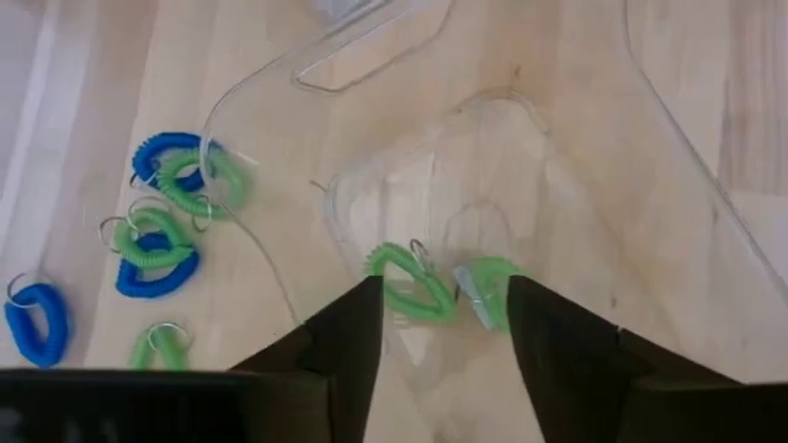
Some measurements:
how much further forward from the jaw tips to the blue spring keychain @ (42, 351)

11.9 centimetres

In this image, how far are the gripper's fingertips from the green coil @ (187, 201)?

20.9 centimetres

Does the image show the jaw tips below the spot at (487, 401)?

no

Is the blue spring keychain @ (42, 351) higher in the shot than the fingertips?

no

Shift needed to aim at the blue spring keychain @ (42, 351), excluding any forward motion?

24.5 centimetres to the left; 11.1 centimetres down

